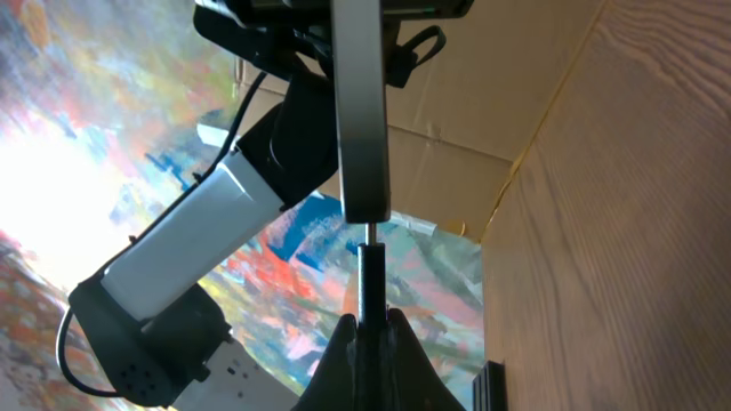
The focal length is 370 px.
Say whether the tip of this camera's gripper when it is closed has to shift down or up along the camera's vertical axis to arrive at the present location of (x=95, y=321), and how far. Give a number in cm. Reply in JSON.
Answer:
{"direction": "down", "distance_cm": 5.8}

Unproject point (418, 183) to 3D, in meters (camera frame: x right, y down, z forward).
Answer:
(0.122, -0.044, 0.801)

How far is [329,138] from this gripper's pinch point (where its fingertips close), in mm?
163

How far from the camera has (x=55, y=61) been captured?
87.8 centimetres

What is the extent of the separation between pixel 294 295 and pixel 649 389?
3.146ft

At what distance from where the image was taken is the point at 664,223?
29.7 cm

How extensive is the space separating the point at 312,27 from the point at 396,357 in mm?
142

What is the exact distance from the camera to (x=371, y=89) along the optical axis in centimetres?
6.0

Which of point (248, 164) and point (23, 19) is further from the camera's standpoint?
point (23, 19)

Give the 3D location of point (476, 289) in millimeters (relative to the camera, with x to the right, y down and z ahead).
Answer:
(291, 217, 937)

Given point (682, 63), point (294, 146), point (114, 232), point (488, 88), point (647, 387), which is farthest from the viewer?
point (114, 232)

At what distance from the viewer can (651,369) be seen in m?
0.266

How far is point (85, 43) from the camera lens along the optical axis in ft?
2.734

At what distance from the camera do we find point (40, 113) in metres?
0.976

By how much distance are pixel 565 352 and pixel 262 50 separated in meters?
0.395

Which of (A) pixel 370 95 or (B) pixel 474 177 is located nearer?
(A) pixel 370 95

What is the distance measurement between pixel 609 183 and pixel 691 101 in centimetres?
10.6

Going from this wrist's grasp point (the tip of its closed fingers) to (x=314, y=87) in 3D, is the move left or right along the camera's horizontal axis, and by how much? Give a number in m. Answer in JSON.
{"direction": "left", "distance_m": 0.030}

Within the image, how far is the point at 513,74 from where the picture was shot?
636 millimetres

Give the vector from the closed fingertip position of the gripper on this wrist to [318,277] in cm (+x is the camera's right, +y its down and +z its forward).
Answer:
(-12.4, 17.6, 95.8)

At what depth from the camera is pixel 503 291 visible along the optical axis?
0.606m

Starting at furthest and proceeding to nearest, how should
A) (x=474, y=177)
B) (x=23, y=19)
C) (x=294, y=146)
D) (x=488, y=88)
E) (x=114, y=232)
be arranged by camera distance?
(x=114, y=232) > (x=23, y=19) > (x=474, y=177) > (x=488, y=88) > (x=294, y=146)

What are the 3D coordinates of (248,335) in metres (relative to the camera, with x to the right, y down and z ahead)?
(-0.395, 0.458, 1.285)

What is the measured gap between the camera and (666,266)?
28.0cm

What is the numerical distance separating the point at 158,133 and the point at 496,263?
83.7cm

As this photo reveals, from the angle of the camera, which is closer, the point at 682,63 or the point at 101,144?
the point at 682,63

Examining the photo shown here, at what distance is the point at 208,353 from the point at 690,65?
0.515m
